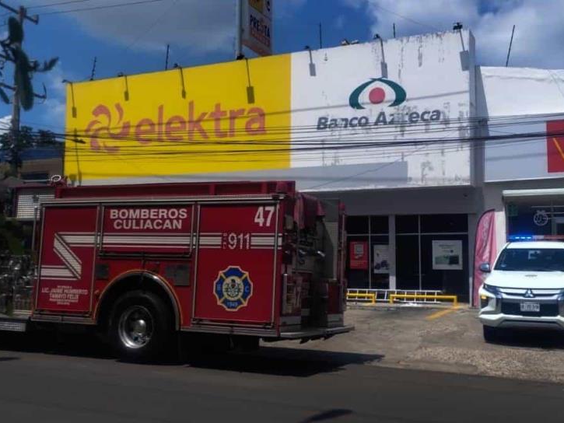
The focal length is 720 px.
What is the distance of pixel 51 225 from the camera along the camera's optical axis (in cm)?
1229

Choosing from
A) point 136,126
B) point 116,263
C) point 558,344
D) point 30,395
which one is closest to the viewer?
point 30,395

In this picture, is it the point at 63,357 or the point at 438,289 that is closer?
the point at 63,357

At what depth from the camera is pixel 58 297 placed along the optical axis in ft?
39.5

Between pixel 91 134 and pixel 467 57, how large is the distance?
45.8ft

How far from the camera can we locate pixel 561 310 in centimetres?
1321

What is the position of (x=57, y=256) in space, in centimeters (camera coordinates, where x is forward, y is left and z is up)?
(1215, 377, -75)

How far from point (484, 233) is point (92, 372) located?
1347 centimetres

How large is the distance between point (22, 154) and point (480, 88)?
57.5 feet

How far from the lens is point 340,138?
22.2m

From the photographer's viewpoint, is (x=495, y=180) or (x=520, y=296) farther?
(x=495, y=180)

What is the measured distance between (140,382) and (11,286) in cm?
408

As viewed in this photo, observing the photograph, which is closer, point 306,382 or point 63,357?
point 306,382

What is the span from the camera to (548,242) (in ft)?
49.2

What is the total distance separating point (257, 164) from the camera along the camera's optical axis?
2340 centimetres

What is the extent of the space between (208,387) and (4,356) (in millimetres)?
4668

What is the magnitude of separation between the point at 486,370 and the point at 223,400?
5215 millimetres

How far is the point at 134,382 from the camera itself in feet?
31.5

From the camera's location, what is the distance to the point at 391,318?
18055 millimetres

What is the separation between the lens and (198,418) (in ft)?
24.4

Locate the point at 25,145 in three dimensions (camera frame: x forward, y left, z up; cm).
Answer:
(568, 202, 52)

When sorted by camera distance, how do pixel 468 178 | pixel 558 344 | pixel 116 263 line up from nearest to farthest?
pixel 116 263 < pixel 558 344 < pixel 468 178

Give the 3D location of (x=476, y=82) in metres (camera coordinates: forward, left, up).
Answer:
(21.01, -5.73, 3.82)
